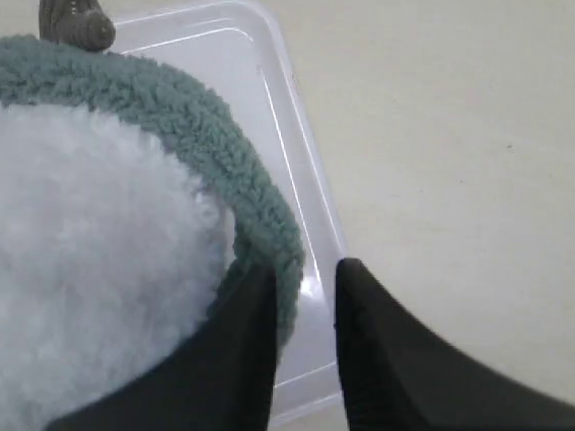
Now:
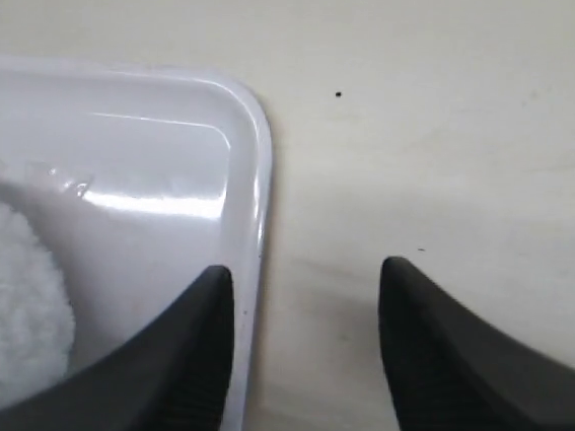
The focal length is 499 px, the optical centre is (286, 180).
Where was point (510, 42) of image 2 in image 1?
[414, 158]
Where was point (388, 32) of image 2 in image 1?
[351, 142]
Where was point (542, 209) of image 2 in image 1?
[423, 253]
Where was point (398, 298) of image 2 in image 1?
on the gripper
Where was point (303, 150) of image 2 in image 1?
[296, 207]
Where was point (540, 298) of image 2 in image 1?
[418, 302]
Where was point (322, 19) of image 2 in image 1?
[313, 127]
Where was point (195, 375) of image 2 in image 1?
on the gripper
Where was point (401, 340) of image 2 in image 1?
on the gripper
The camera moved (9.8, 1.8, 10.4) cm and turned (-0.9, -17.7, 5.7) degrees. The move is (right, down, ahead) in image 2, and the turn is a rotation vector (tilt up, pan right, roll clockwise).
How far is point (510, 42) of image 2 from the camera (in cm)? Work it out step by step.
Match in image 1: (414, 158)
Lens distortion: small
Without the rotation = (414, 158) rotated by (0.9, 17.7, -5.7) degrees = (595, 124)
Parallax in x = 595 - 510 = 85 px
Pixels from centre = 595 - 286 = 309 px
Depth = (focal length * move right - pixels from centre * move ahead) / parallax = (499 * 9.8 - 309 * 10.4) / 85 = (4890.2 - 3213.6) / 85 = 1676.6 / 85 = 19.7 cm
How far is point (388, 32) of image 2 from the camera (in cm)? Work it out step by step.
Match in image 1: (351, 142)
Lens distortion: small
Without the rotation = (351, 142) rotated by (0.9, 17.7, -5.7) degrees = (515, 115)
Parallax in x = 515 - 388 = 127 px
Pixels from centre = 515 - 286 = 229 px
Depth = (focal length * move right - pixels from centre * move ahead) / parallax = (499 * 9.8 - 229 * 10.4) / 127 = (4890.2 - 2381.6) / 127 = 2508.6 / 127 = 19.8 cm
